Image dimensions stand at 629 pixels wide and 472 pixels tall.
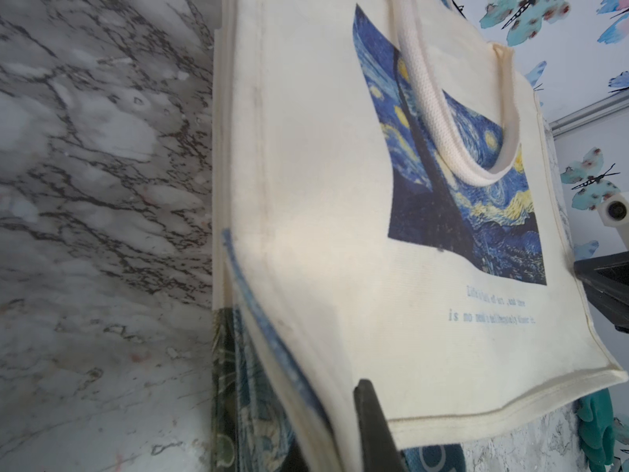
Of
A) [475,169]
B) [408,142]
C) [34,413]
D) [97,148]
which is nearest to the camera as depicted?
[34,413]

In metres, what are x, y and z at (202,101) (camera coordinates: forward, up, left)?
(0.149, 0.067, 0.059)

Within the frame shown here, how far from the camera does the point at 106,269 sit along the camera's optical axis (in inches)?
4.59

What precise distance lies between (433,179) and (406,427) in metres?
0.12

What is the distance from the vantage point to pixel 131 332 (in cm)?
11.7

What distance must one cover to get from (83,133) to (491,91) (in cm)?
29.2

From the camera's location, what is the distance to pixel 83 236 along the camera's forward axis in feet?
0.38

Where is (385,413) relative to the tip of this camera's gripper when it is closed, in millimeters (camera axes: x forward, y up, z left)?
(15, -18, -22)

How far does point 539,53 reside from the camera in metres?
0.49

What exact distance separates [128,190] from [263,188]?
0.07 metres

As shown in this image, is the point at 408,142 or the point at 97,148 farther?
the point at 408,142

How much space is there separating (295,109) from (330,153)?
0.03 metres

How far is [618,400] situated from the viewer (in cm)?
51.1

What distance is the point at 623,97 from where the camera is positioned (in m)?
0.55

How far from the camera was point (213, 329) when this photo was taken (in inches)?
5.08

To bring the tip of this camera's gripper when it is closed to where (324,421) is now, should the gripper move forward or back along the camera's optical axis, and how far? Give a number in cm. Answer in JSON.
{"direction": "back", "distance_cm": 2.6}

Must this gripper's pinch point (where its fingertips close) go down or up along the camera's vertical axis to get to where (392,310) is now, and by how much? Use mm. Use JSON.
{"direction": "up", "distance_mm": 20}

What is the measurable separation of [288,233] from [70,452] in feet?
0.35

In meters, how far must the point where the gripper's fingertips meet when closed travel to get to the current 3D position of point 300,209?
0.07

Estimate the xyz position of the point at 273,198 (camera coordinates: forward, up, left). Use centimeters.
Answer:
(10.7, 1.4, 1.6)

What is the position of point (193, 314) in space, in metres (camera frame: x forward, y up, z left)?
(0.129, -0.035, 0.056)

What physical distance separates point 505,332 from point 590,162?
0.74 meters

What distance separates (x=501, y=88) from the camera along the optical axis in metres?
0.24

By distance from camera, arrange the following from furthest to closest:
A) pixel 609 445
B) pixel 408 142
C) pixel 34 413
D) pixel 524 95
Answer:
pixel 609 445 > pixel 524 95 > pixel 408 142 > pixel 34 413

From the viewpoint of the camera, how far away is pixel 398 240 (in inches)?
4.90

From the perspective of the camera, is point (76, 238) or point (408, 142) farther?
point (408, 142)

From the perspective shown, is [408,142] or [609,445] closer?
[408,142]
